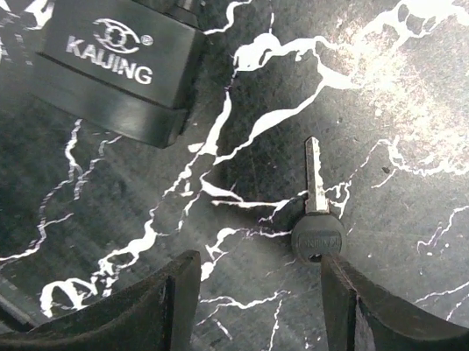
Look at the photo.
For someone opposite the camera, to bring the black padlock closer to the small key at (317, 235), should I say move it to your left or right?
left
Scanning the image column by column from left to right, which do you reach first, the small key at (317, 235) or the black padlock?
the black padlock
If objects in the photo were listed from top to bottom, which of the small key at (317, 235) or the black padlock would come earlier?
the black padlock
